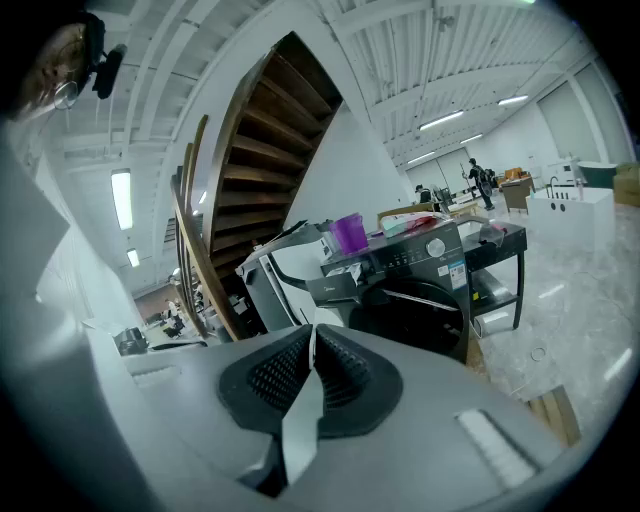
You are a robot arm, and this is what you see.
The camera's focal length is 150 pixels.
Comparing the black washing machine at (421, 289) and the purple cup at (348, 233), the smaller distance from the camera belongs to the black washing machine.
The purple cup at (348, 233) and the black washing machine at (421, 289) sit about 0.4 metres from each other.
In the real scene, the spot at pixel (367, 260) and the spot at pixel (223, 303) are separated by 1.6 metres, point to point.
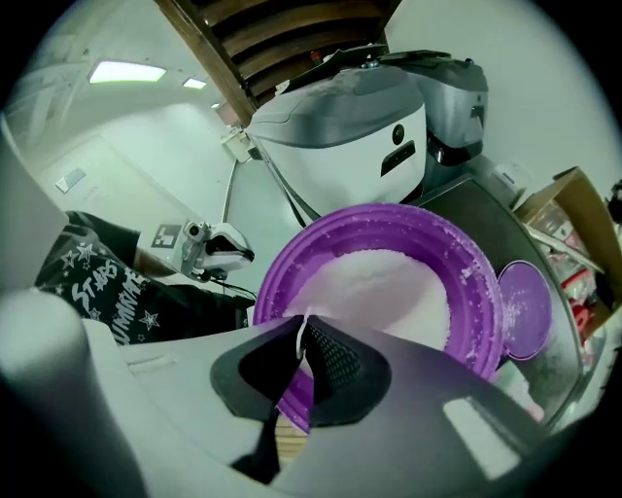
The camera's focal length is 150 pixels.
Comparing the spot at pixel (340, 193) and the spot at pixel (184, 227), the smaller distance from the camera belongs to the spot at pixel (184, 227).
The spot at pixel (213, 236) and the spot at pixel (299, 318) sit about 0.2 metres from each other.
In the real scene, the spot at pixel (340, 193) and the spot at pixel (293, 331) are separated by 0.4 metres, point to point.
